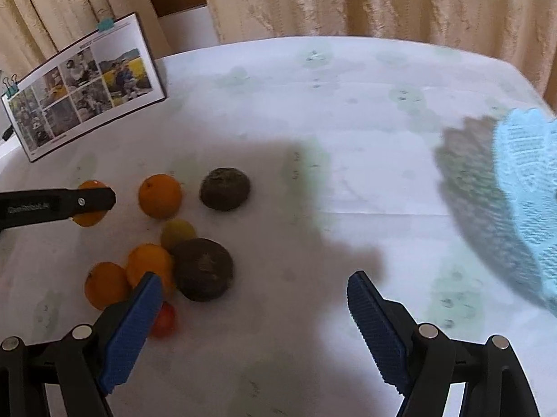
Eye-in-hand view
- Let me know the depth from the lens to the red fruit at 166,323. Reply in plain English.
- It's about 16.3 cm away.
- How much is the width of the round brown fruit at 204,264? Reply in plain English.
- That'd be about 4.0 cm.
